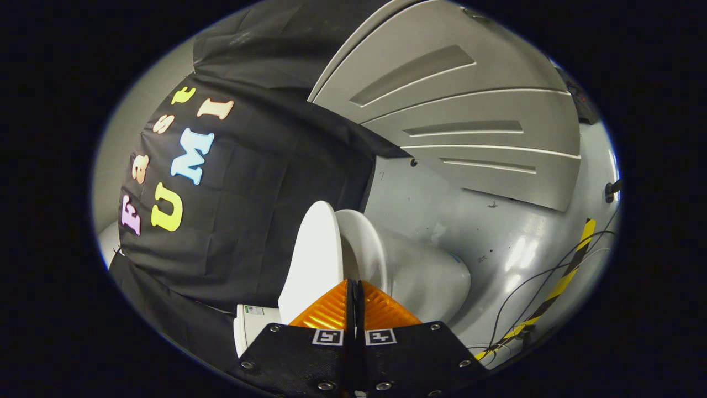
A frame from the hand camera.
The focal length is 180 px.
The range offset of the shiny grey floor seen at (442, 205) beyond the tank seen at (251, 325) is 286 millimetres.
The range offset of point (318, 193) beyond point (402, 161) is 174 millimetres.
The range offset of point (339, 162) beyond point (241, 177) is 210 millimetres.
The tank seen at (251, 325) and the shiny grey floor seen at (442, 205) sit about 758 millimetres from each other.
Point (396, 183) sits 841 millimetres from the camera.
